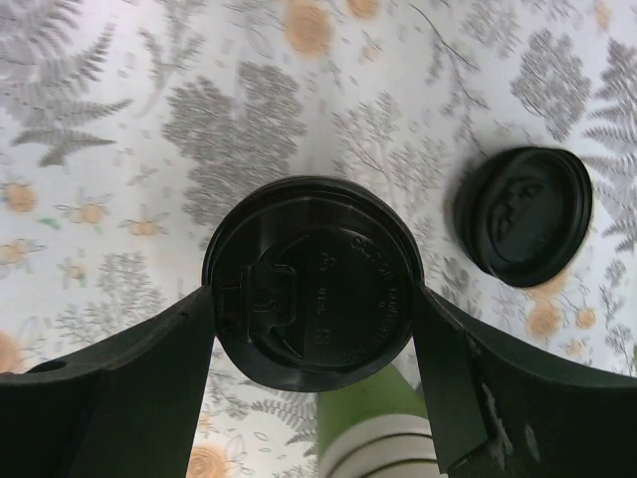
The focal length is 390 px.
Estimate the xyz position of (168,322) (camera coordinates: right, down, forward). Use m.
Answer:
(-0.040, 0.021, 0.104)

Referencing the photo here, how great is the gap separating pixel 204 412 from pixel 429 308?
0.242 m

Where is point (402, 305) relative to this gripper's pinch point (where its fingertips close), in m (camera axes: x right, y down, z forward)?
(0.034, 0.005, 0.002)

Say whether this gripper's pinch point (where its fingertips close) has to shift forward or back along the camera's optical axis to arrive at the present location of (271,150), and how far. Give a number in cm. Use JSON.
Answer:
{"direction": "forward", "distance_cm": 11.0}

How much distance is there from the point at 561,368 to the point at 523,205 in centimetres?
21.1

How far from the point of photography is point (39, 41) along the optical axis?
23.0 cm

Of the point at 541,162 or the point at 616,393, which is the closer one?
the point at 616,393

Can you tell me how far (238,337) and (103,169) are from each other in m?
0.170

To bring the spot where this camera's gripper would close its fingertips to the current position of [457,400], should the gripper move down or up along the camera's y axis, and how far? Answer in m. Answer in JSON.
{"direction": "down", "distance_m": 0.021}

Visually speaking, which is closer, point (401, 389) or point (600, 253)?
point (401, 389)

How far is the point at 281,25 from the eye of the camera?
242 mm

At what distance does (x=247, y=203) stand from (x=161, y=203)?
0.139 meters

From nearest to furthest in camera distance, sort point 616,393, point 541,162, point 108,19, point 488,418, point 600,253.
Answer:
point 616,393 → point 488,418 → point 108,19 → point 541,162 → point 600,253

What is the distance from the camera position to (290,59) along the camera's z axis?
0.248 metres

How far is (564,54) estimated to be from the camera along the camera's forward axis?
26.6 centimetres

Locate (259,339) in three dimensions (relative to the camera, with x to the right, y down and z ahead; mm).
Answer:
(-23, 36, 149)

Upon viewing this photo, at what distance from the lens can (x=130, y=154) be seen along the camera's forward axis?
25.0cm

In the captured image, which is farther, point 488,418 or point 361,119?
point 361,119

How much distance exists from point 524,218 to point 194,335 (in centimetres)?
23.1

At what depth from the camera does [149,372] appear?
0.088 m

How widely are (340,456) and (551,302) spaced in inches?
8.67

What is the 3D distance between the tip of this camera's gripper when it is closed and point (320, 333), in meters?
0.016

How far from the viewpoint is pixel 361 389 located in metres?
0.242

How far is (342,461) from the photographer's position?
0.190 metres

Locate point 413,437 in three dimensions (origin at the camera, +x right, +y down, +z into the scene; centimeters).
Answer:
(4.6, 9.5, 18.9)

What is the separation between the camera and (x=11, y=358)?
0.273 meters

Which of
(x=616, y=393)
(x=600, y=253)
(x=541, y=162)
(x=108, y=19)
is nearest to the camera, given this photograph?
(x=616, y=393)
